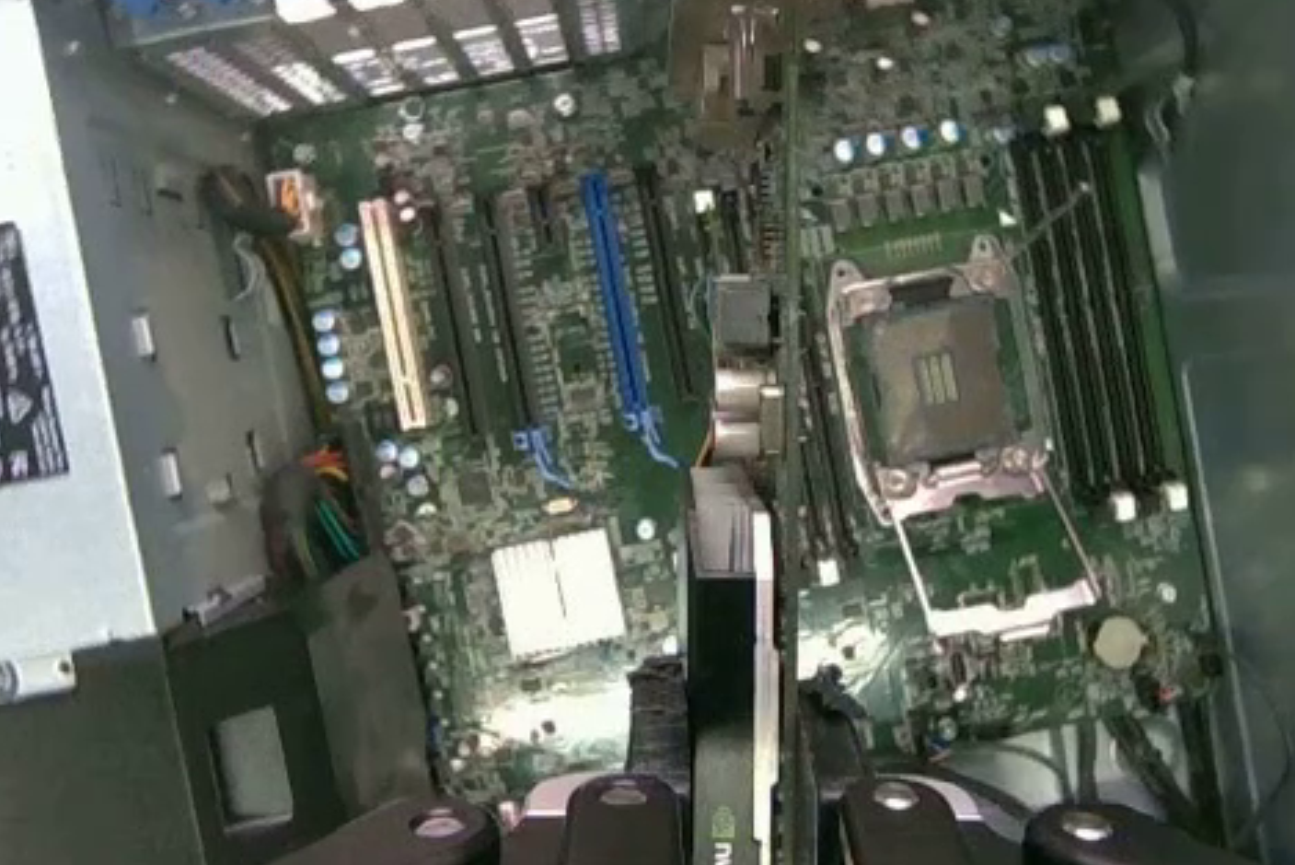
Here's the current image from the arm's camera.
what's the real distance the motherboard @ (514, 244) to the CPU socket @ (931, 360)
Options: 28 cm | 17 cm
17 cm
I need the width of the CPU socket @ (931, 360).
Options: 7 cm | 5 cm | 11 cm | 3 cm
7 cm
Can you tell how far the CPU socket @ (931, 360) is from the camera?
Options: 21 cm | 10 cm | 42 cm | 85 cm
42 cm
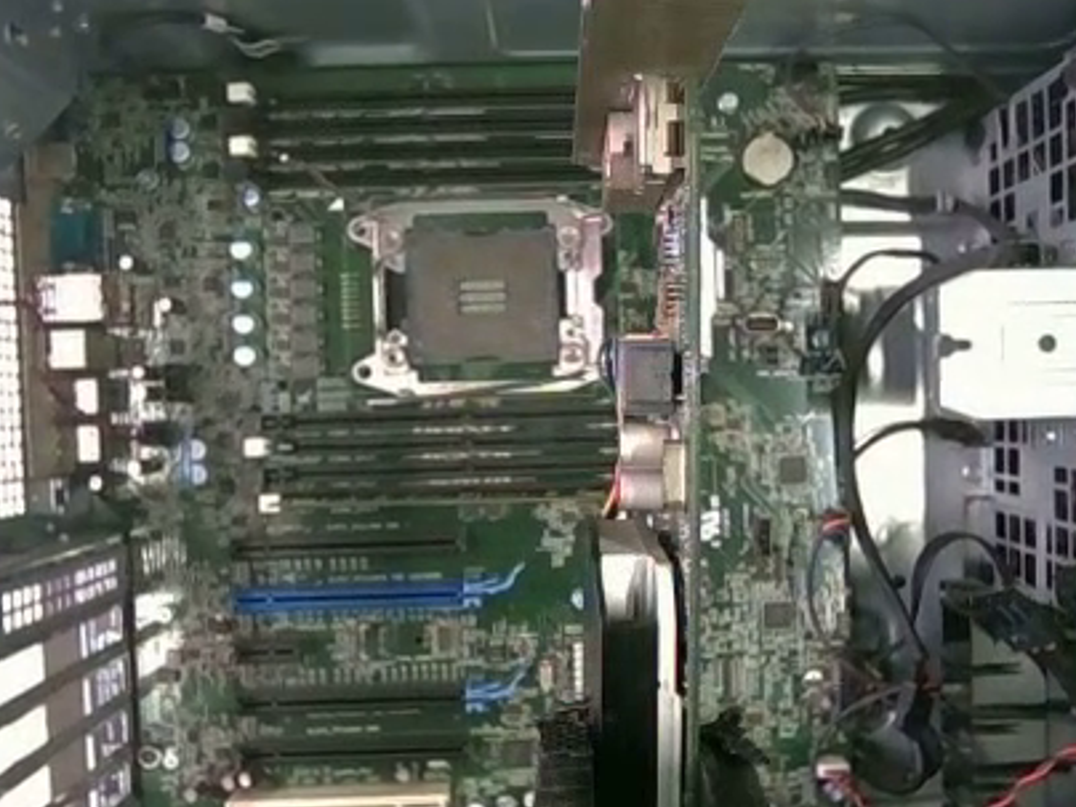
Can you tell how far the CPU socket @ (483, 283) is from the camera?
Options: 41 cm | 26 cm | 16 cm
41 cm
